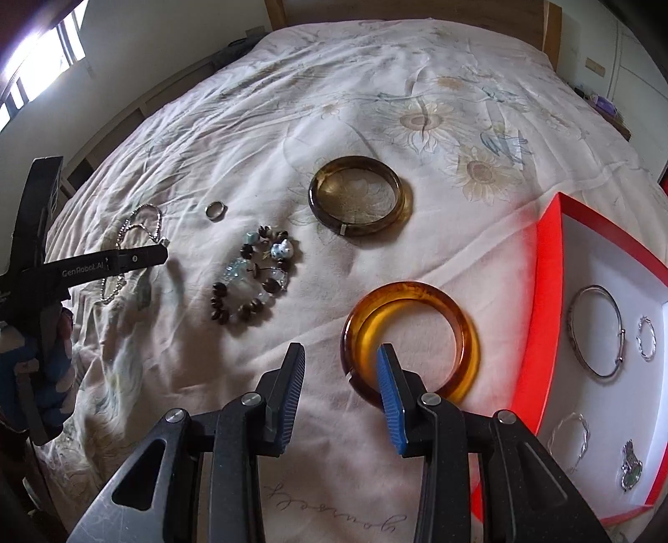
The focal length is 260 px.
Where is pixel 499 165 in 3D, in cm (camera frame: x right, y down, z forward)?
(14.5, -10.9, 18.4)

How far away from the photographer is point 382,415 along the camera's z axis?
0.125 metres

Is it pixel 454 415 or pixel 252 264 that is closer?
pixel 454 415

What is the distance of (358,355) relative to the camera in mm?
143

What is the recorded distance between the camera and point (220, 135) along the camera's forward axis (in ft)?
0.902

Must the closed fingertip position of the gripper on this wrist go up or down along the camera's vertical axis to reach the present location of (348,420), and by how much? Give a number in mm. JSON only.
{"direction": "down", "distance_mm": 37}

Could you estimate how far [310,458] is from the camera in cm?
11.8

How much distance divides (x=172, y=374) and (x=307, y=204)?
167 millimetres

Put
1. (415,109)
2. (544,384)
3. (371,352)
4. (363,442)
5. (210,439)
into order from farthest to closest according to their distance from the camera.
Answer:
(415,109) > (371,352) > (363,442) > (544,384) > (210,439)

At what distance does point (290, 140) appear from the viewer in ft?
0.813

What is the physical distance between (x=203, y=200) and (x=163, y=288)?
99 mm

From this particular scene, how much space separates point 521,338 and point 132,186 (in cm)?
50.7

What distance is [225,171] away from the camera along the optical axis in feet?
0.799

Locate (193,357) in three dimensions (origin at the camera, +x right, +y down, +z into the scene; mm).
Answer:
(-105, 52, 158)

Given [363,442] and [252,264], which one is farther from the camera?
[252,264]

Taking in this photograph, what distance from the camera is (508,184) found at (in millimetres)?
169

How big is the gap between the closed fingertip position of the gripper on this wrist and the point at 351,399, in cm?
2.7

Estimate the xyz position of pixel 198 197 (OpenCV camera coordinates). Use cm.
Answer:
(-14.9, -9.2, 23.2)

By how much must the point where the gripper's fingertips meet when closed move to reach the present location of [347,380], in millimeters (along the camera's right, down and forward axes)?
(3, 17, 7)

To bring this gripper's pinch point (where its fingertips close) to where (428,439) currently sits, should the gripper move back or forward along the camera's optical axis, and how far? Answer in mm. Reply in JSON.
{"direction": "back", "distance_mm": 70}

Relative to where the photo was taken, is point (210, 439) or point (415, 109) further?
point (415, 109)

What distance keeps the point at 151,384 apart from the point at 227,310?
0.287ft

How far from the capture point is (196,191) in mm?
239

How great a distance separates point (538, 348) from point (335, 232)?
0.498ft

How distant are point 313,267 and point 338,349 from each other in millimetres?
60

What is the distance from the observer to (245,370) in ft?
0.505

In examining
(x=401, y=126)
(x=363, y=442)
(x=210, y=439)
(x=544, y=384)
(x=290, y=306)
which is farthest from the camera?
(x=401, y=126)
